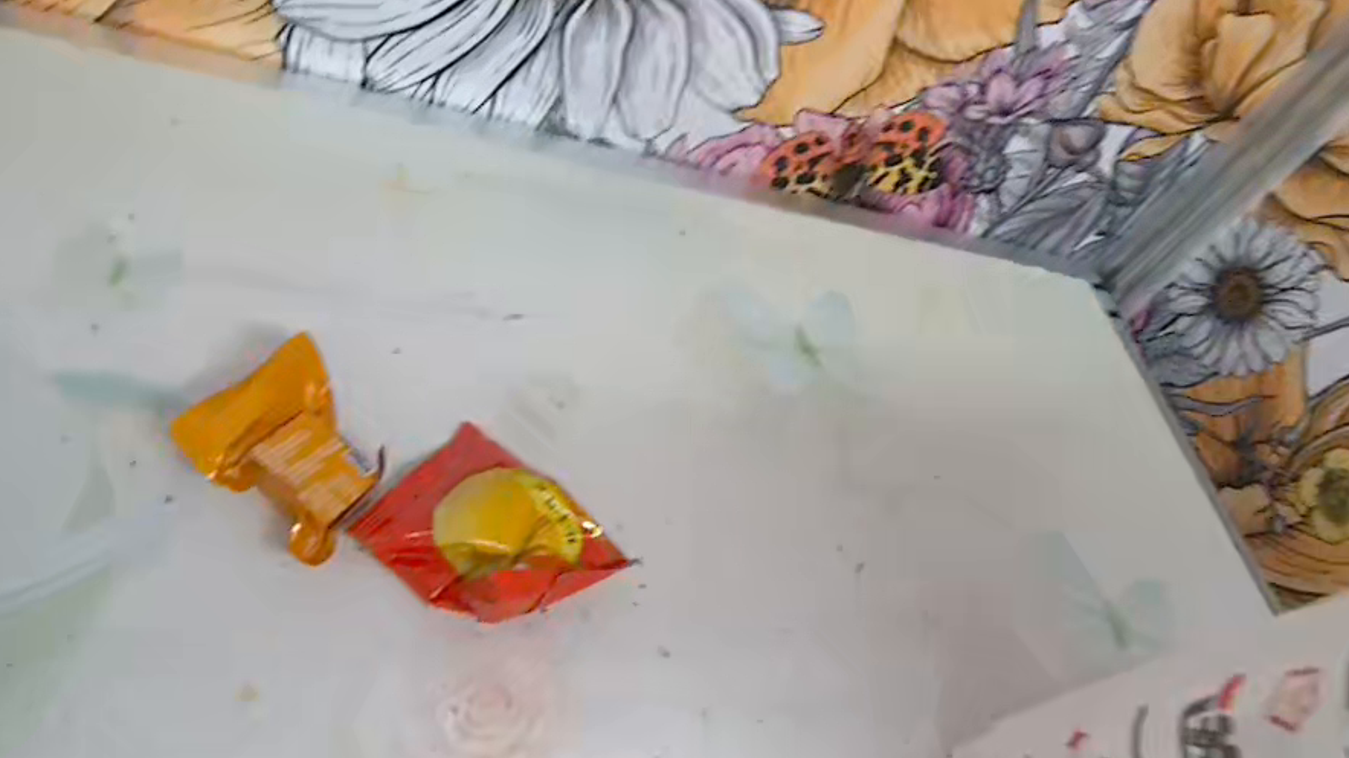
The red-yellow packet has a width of 8.0 centimetres.
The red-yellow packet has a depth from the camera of 41.2 centimetres.
